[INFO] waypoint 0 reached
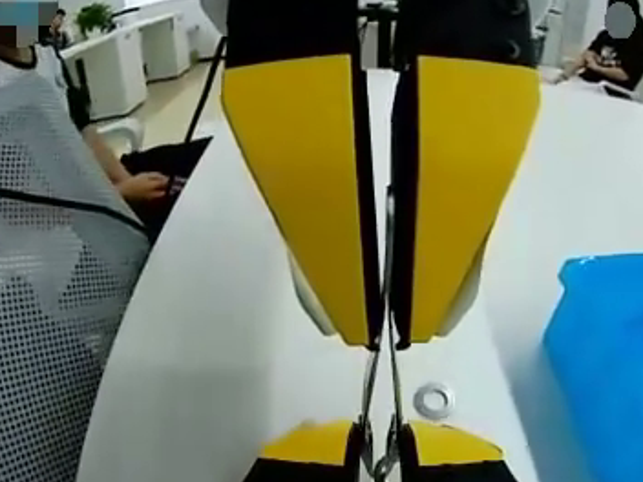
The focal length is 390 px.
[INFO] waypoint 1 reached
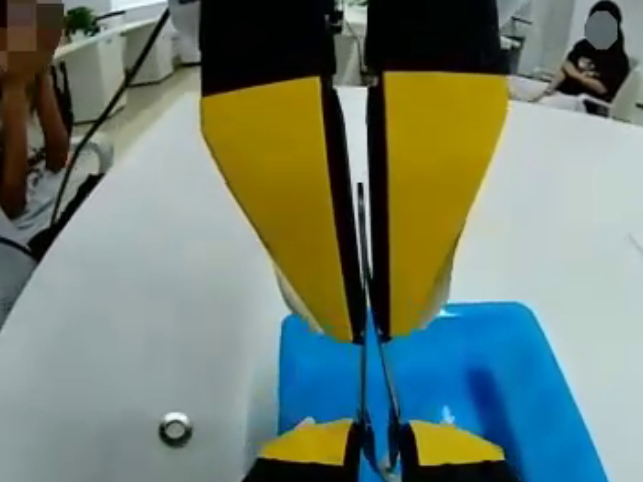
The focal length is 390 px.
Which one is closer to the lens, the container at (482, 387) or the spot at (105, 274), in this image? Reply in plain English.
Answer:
The nearer one is the container at (482, 387).
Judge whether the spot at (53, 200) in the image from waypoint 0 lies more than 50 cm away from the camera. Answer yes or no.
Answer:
no
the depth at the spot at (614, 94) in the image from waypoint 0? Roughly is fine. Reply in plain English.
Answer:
Looks like 158 cm.
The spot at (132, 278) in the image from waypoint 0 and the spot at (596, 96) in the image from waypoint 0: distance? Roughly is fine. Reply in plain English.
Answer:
Somewhere around 85 cm.
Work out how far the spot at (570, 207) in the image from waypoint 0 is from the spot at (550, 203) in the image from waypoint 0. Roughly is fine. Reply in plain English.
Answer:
They're about 2 cm apart.
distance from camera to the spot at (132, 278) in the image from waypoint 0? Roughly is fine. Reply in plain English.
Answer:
It's roughly 25 cm from the lens.
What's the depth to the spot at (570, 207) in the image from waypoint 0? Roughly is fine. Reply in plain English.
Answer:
Maybe 29 cm.
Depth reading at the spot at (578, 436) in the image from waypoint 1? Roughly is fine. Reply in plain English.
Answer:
Looks like 11 cm.
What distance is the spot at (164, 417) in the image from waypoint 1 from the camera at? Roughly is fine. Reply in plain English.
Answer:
Approximately 18 cm.
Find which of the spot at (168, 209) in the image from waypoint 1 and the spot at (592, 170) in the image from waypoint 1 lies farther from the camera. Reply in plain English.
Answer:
The spot at (592, 170) in the image from waypoint 1.
